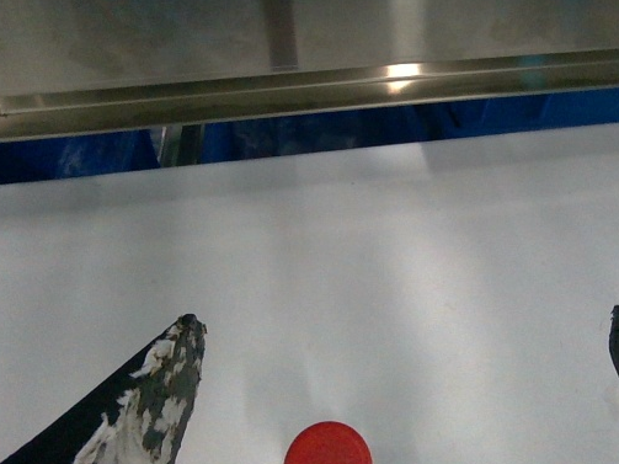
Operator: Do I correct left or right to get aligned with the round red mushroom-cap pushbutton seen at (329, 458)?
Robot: Left
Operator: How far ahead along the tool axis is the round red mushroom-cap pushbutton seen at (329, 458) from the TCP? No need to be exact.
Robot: 5 centimetres
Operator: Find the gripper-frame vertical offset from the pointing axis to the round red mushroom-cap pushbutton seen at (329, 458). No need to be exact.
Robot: Down: 12 centimetres
